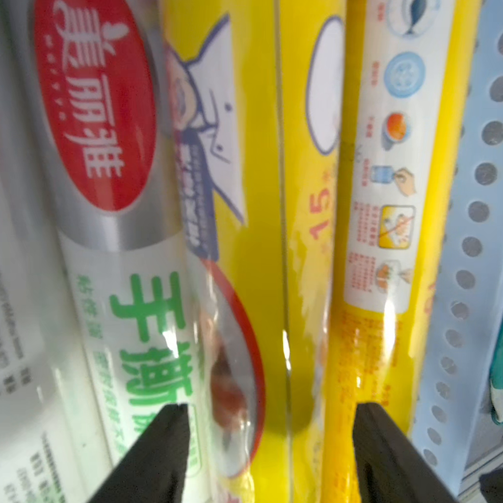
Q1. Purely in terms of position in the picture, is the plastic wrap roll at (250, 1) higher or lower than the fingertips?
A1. Higher.

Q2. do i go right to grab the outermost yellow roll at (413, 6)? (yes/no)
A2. Yes.

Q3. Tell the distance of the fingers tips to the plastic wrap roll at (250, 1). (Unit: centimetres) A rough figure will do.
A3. 10 centimeters.

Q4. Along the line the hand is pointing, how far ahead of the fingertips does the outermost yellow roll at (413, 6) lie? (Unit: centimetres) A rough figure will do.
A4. 3 centimeters.

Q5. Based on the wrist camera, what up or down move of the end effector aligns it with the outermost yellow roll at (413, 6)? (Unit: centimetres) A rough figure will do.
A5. Up by 10 centimeters.

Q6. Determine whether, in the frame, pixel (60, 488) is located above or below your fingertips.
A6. Below.

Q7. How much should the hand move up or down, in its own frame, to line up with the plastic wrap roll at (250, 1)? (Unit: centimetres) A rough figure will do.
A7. Up by 10 centimeters.

